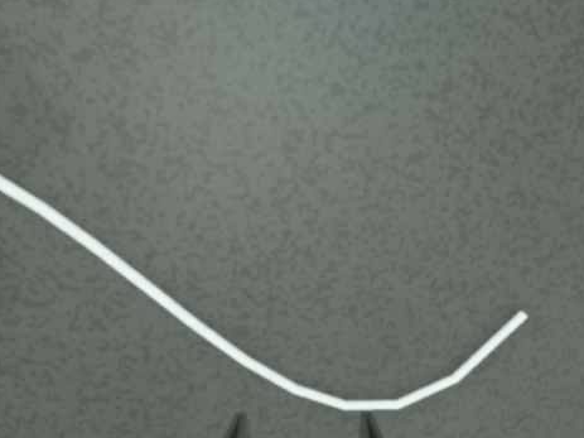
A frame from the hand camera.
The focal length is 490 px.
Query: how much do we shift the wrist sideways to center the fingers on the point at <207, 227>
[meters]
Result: Left 0.042 meters
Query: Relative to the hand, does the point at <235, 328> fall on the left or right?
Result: Left
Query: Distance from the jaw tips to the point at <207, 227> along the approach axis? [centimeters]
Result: 9.1 centimeters
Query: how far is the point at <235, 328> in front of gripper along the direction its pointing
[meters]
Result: 0.079 meters
